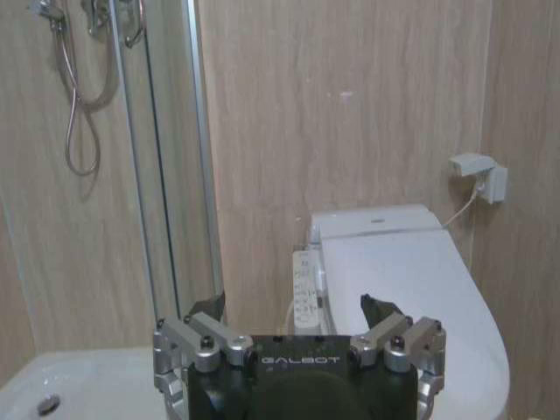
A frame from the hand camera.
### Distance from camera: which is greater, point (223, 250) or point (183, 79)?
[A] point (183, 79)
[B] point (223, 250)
[B]

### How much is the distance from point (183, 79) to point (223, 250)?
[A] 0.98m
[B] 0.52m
[B]

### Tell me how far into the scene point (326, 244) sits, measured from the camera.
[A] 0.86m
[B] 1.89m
[A]

